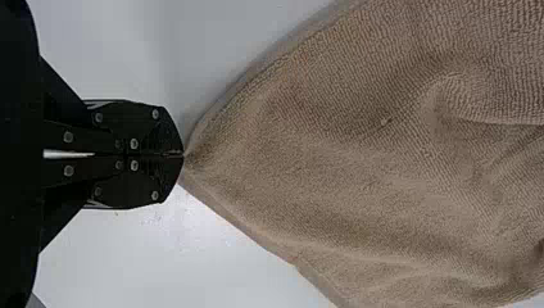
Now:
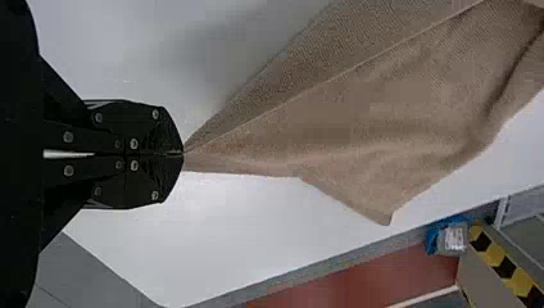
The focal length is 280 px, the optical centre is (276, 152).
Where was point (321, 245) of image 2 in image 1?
out of view
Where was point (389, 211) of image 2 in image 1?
out of view
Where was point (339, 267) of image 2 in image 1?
out of view
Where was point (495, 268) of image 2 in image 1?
out of view
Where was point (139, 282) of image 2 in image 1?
out of view
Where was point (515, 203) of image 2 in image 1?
out of view
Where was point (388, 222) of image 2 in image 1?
out of view
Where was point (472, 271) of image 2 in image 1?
out of view
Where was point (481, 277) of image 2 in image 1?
out of view
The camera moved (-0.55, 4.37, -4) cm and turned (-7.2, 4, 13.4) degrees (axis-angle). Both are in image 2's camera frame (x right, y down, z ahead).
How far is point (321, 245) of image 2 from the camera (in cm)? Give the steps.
Match in image 1: out of view, so can't triangulate
Estimated depth ≈ 40.6 cm
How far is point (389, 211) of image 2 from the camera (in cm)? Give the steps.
Match in image 1: out of view, so can't triangulate
Estimated depth ≈ 38.6 cm
